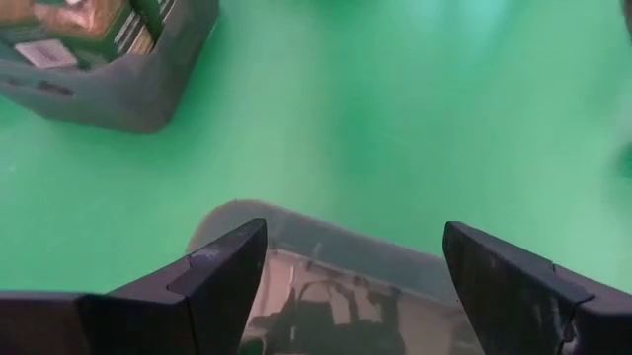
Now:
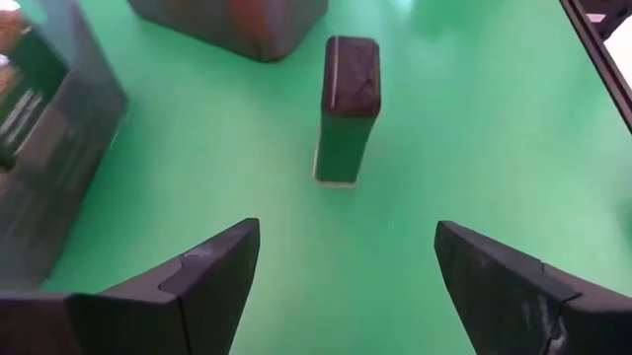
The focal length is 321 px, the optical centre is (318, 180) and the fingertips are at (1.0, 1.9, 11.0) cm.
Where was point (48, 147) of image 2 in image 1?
[177, 25]
